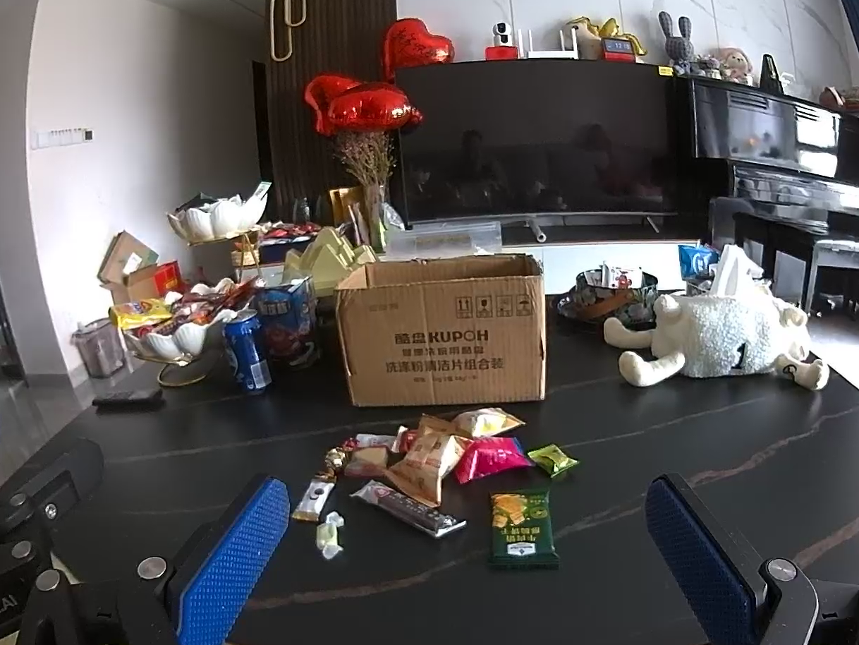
Q1. Estimate the camera's range to the dark green packet.
A1. 319 millimetres.

Q2. Is there a pale green candy in view?
A2. Yes.

Q3. From this vantage point, how far off is the box @ (443, 332)?
A3. 475 millimetres.

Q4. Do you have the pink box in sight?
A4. No.

